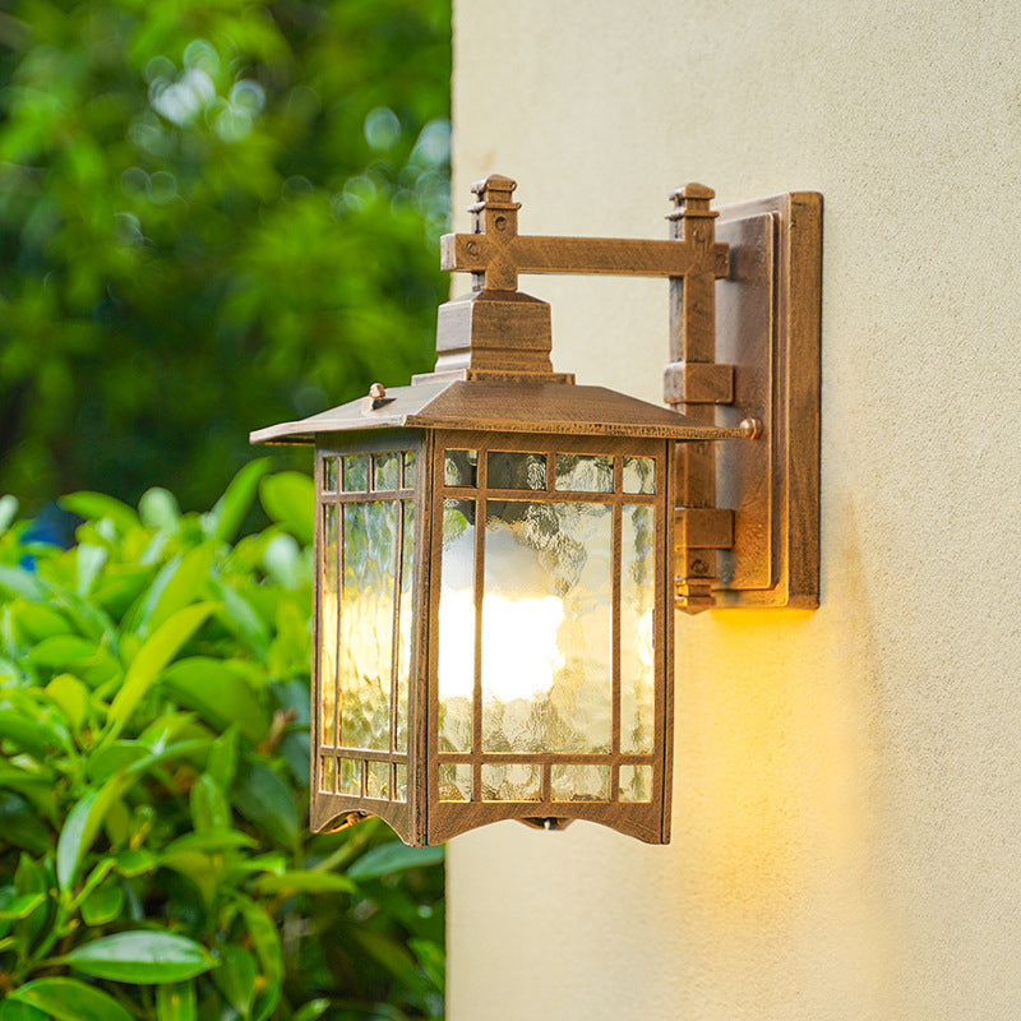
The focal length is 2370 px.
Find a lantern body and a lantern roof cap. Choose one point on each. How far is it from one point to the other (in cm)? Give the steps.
Lantern body: pixel (491, 632), depth ~ 99.3 cm
Lantern roof cap: pixel (498, 412), depth ~ 97.0 cm
Gap across the image ~ 9.1 cm
Depth gap = 99.3 - 97.0 = 2.3 cm
Total distance = sqrt(gap across the image**2 + depth gap**2) = sqrt(9.1**2 + 2.3**2) = 9.4 cm
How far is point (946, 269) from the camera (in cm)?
99.7
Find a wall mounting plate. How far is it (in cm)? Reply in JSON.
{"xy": [772, 398], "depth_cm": 107.4}
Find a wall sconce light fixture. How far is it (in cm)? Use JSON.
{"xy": [558, 529], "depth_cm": 99.9}
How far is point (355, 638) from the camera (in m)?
1.040
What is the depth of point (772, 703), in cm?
110.6
